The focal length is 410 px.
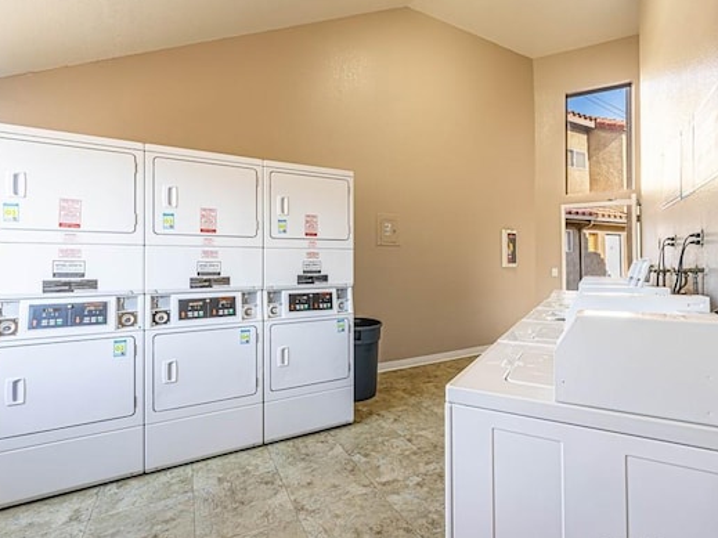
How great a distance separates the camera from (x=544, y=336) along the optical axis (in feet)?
6.10

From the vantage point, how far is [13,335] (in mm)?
2300

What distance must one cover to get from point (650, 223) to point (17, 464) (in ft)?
18.6

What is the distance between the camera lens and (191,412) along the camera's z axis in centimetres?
274

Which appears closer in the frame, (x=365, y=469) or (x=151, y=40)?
(x=365, y=469)

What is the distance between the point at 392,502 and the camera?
2219 millimetres

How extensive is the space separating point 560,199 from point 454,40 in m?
2.72

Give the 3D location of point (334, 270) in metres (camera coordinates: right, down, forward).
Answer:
(-0.19, 0.01, 3.28)

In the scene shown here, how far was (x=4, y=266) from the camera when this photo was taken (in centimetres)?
228

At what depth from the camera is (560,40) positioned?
5.69m

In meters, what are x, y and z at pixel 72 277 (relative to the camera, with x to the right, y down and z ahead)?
(-1.57, 0.04, 2.42)

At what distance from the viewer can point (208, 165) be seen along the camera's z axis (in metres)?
2.78

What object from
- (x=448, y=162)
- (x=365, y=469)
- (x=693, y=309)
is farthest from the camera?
(x=448, y=162)

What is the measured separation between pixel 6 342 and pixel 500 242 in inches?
208

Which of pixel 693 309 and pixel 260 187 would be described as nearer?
pixel 693 309

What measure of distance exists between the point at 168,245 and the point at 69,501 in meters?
1.47

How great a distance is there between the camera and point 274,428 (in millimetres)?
3003

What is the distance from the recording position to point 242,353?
2.90m

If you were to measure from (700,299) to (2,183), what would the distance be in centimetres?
327

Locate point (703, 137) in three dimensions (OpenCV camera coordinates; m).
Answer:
(1.89, -0.72, 2.13)

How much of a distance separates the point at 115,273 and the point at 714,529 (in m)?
2.79

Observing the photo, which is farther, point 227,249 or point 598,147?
point 598,147

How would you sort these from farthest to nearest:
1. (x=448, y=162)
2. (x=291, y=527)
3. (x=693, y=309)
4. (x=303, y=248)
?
(x=448, y=162), (x=303, y=248), (x=291, y=527), (x=693, y=309)
